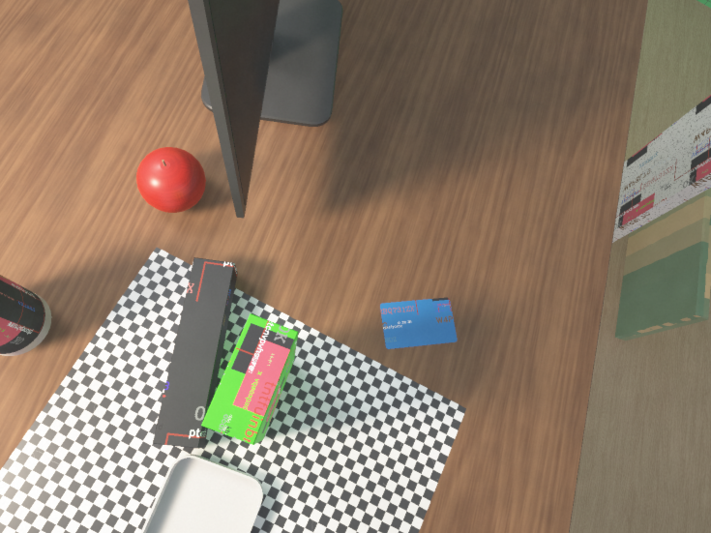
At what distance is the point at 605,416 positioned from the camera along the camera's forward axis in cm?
153.9

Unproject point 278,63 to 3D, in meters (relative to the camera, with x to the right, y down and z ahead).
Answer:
(-0.104, -0.272, 0.658)

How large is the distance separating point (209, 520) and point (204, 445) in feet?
0.231

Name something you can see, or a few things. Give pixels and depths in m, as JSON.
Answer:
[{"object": "monitor", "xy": [244, 56], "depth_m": 0.393}, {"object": "card", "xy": [418, 323], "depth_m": 0.584}, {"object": "box", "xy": [196, 354], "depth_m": 0.502}]

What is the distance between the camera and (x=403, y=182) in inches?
25.19

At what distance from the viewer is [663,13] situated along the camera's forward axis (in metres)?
2.119

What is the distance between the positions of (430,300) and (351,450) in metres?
0.193

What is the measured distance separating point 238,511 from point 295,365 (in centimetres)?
15.3

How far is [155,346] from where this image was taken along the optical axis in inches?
21.08

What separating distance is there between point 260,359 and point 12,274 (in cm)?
35.2

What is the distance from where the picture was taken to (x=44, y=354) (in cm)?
51.9

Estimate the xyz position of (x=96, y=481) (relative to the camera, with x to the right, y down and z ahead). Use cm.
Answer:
(-25.6, 21.2, 48.9)

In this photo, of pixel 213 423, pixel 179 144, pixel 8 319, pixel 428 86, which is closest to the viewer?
pixel 213 423

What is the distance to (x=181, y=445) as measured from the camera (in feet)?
1.556

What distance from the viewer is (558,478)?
0.552 meters

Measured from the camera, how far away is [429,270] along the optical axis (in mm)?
607

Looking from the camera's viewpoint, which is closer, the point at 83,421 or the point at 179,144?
the point at 83,421

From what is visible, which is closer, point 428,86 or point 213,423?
point 213,423
